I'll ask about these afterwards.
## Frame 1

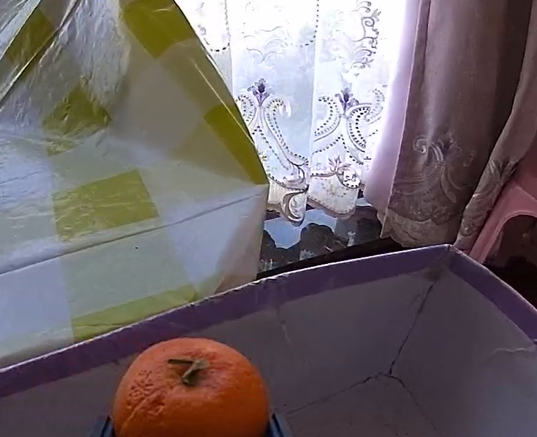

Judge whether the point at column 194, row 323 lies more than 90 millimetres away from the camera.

yep

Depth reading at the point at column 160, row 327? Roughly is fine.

171 millimetres

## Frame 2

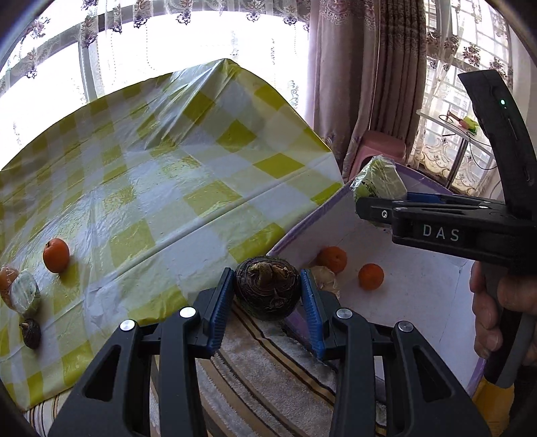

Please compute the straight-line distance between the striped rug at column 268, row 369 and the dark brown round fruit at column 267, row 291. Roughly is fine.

75 millimetres

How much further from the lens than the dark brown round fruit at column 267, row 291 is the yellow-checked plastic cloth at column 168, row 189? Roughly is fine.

160 millimetres

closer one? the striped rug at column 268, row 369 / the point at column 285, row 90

the striped rug at column 268, row 369

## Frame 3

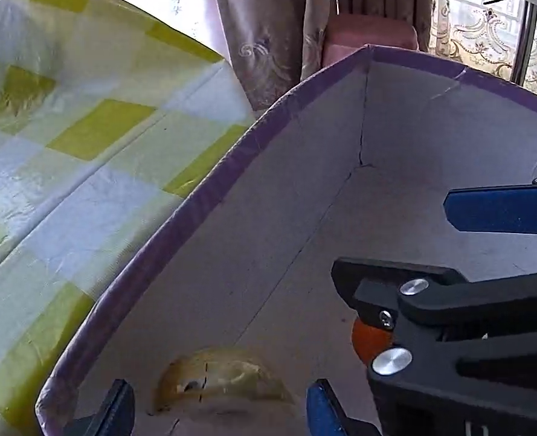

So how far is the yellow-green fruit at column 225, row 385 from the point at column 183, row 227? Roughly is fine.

68 millimetres

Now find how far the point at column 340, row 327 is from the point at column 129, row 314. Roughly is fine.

143 millimetres

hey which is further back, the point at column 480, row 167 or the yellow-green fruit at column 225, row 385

the point at column 480, row 167

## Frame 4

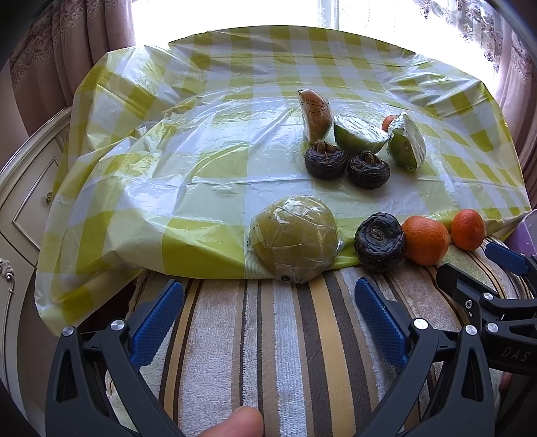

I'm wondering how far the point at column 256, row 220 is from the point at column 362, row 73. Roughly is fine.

563 millimetres

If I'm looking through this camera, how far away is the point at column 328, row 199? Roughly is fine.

167 millimetres

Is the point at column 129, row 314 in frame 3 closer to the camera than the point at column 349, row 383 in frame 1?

yep

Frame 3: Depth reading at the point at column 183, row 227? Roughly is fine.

145 millimetres

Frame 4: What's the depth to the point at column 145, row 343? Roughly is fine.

61 millimetres

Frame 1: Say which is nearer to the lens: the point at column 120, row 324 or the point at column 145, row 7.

the point at column 120, row 324

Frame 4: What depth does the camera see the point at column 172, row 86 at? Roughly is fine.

350 millimetres

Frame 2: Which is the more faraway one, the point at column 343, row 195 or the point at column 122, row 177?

the point at column 122, row 177

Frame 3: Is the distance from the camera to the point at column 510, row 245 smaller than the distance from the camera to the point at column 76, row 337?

nope

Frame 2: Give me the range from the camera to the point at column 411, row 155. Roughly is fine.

1346 millimetres

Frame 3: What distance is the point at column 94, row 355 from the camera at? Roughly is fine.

111 millimetres

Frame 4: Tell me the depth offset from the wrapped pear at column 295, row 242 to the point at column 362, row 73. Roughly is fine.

300 millimetres

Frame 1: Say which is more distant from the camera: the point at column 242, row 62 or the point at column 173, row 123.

the point at column 242, row 62

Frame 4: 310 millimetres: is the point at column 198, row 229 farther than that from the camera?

nope

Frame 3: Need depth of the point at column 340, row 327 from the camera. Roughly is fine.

225 millimetres

